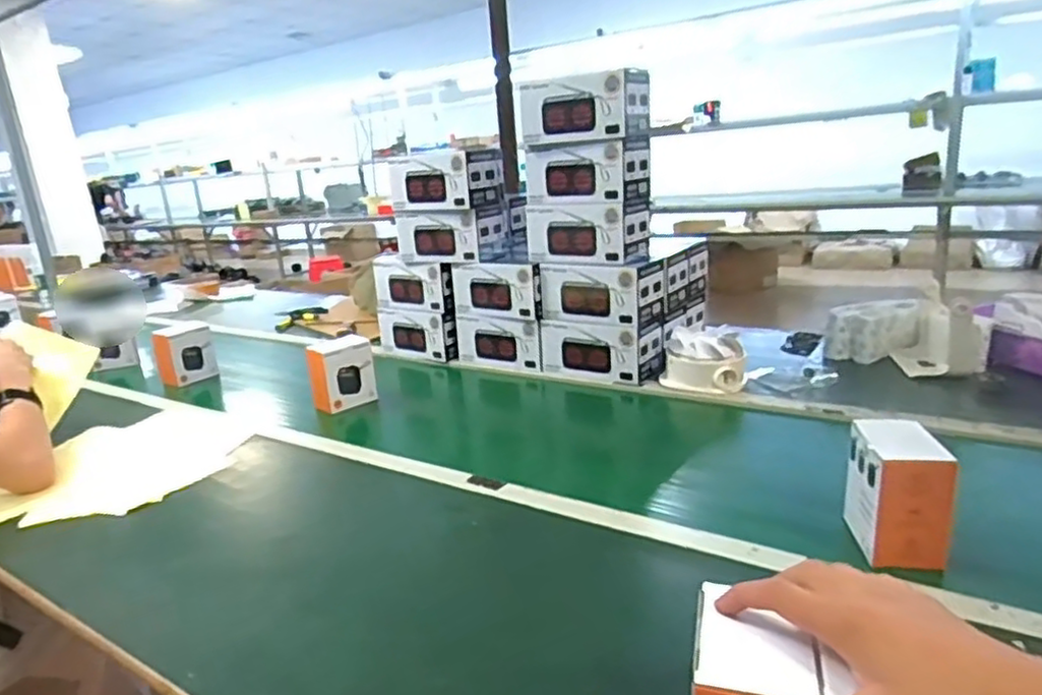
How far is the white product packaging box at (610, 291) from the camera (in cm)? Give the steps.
Endpoints: (540, 299), (665, 295)
Real span ≈ 22.1 cm
Apparent span = √((665 - 540)² + (299 - 295)²) = 125 px
Focal length ≈ 690 px
Depth = focal length × real span / apparent span = 690 × 22.1 / 125 = 122.0 cm
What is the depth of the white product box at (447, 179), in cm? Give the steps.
Endpoints: (389, 181), (505, 178)
Real span ≈ 22.6 cm
Apparent span = √((505 - 389)² + (181 - 178)²) = 116 px
Depth = focal length × real span / apparent span = 690 × 22.6 / 116 = 134.4 cm
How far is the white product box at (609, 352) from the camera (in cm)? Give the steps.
Endpoints: (541, 350), (664, 356)
Real span ≈ 22.5 cm
Apparent span = √((664 - 541)² + (356 - 350)²) = 123 px
Depth = focal length × real span / apparent span = 690 × 22.5 / 123 = 126.2 cm
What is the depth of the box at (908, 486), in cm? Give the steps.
Endpoints: (900, 419), (900, 569)
Real span ≈ 14.9 cm
Apparent span = 569 - 419 = 150 px
Depth = focal length × real span / apparent span = 690 × 14.9 / 150 = 68.5 cm
